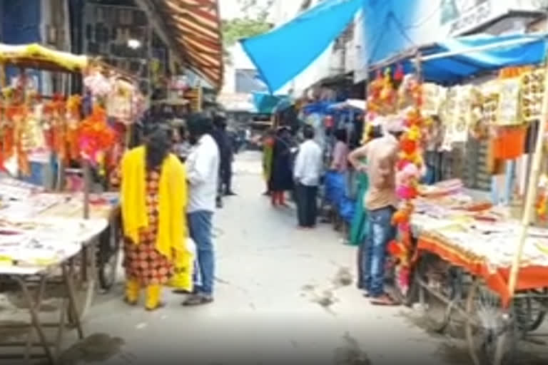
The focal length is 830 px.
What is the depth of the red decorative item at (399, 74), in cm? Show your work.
Edge pixels: (401, 64), (395, 81)
Actual span ≈ 16.7 cm
Span in the image = √((401 − 395)² + (81 − 64)²) = 18 px
Depth = focal length × actual span / span in the image = 830 × 16.7 / 18 = 770.1 cm
